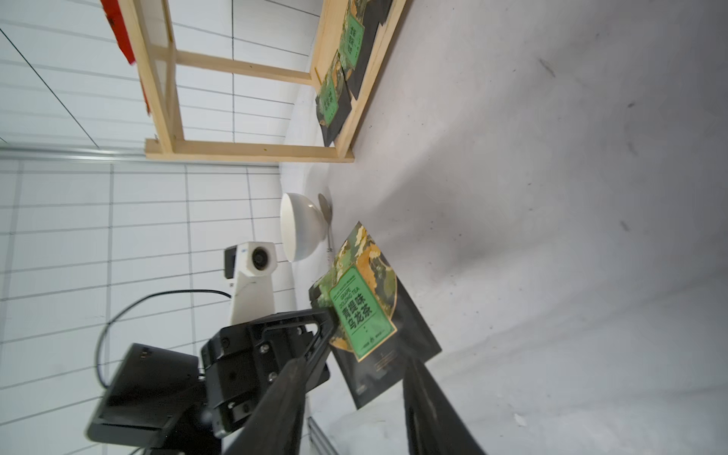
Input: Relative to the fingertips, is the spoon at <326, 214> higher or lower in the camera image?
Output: higher
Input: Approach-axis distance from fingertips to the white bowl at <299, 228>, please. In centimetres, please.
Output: roughly 30.8 centimetres
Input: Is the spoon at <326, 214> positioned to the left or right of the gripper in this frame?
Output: left
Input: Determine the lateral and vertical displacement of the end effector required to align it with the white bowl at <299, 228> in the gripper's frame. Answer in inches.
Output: 3.6 inches to the left, 3.9 inches down
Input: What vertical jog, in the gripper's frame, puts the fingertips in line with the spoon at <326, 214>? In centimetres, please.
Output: 9.5 centimetres down
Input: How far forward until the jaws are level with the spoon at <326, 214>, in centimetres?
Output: roughly 35.2 centimetres
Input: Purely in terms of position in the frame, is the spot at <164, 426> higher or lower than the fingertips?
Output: lower
